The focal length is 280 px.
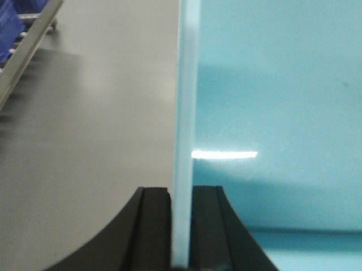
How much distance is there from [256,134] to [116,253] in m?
0.173

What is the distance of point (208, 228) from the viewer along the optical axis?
82mm

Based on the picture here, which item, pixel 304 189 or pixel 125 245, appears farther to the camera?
pixel 304 189

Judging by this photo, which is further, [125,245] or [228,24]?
[228,24]

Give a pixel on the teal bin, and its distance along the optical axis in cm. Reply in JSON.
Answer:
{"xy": [271, 113], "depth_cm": 21.5}

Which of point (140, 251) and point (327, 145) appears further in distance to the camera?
point (327, 145)

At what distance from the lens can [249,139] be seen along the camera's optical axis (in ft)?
0.736

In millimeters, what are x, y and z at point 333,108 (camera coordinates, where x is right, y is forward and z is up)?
(119, 212, 11)

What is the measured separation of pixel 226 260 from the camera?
0.229 feet

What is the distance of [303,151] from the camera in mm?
220

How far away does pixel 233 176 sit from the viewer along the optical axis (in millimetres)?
240

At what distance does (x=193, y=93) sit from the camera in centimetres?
8.5

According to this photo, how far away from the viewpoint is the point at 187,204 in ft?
0.265

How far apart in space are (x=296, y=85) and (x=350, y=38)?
47mm

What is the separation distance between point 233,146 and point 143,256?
6.53 inches

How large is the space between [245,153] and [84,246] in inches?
6.90

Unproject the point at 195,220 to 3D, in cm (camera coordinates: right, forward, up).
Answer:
(0.6, 8.4, -3.0)

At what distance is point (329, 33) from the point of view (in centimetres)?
19.3
